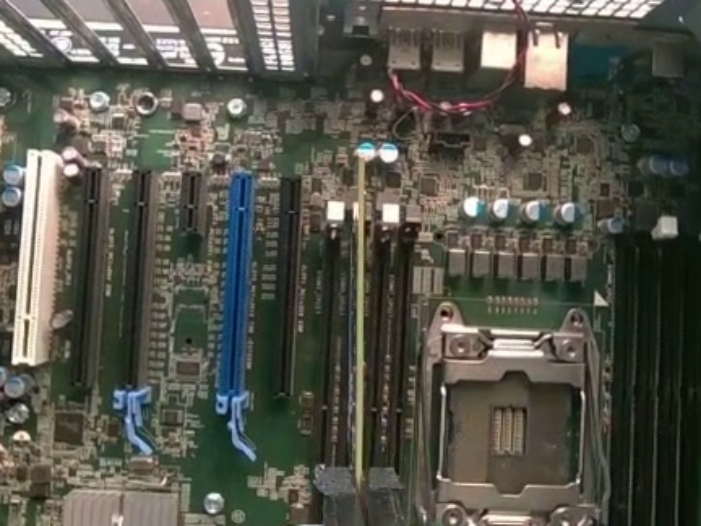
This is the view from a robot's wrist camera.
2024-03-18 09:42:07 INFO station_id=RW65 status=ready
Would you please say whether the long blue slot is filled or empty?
Empty
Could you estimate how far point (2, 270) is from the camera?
263mm
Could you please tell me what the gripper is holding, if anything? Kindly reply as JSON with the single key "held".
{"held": "a thin card seen edge-on"}
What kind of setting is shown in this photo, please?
Inside a computer, over its motherboard
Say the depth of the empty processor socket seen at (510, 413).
273mm
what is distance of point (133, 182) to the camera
262mm
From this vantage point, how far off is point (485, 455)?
271mm
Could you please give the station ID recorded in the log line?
RW65
